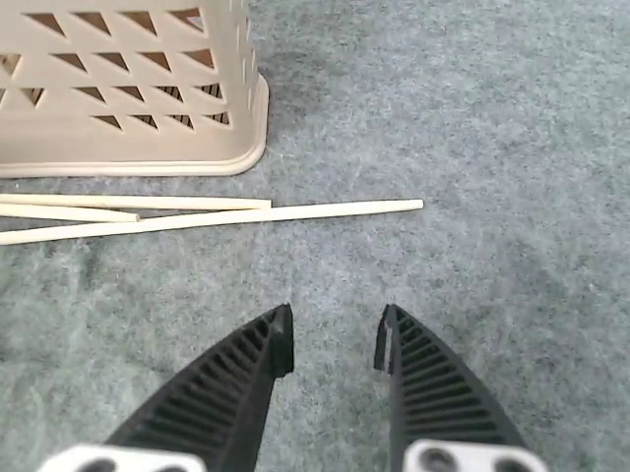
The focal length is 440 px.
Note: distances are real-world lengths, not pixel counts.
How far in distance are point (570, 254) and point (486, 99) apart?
9.2 centimetres

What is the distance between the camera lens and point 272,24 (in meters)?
0.266

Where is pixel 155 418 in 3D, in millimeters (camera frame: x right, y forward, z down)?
(-33, 85, 35)

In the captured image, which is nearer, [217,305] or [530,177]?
[217,305]

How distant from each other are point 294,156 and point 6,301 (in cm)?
14.0

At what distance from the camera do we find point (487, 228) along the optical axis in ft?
0.650

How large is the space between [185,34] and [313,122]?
0.289ft

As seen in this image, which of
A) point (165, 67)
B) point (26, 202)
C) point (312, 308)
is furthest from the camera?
point (26, 202)

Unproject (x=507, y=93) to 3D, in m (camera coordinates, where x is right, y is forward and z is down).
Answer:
(0.096, 0.235, -0.076)

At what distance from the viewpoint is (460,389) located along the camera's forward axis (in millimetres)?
95

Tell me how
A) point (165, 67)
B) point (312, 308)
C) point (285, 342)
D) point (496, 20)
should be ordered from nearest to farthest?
point (285, 342)
point (165, 67)
point (312, 308)
point (496, 20)

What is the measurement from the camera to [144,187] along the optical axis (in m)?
0.212

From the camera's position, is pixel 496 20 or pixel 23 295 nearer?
pixel 23 295

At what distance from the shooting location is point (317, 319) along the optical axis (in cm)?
18.2

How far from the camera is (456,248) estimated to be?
0.637ft

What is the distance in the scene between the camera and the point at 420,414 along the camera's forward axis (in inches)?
3.52

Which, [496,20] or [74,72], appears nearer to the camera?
[74,72]

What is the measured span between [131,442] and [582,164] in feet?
0.714

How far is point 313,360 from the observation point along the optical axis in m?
0.174

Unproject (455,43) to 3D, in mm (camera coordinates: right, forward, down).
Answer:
(74, 254, -110)

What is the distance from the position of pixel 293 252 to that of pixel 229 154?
2.19 inches

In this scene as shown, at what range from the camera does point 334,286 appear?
0.618 feet

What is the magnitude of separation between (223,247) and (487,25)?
0.658ft
